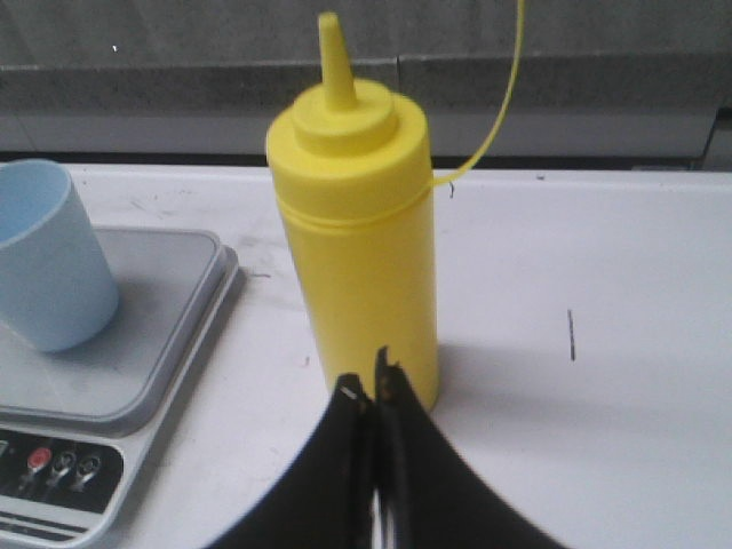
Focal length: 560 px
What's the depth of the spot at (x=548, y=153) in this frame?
450 millimeters

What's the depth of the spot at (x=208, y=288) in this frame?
354 millimeters

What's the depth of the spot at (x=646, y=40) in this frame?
380 millimeters

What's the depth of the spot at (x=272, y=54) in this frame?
438 millimeters

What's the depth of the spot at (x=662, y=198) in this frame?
410 millimeters

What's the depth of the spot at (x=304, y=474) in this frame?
76 millimeters

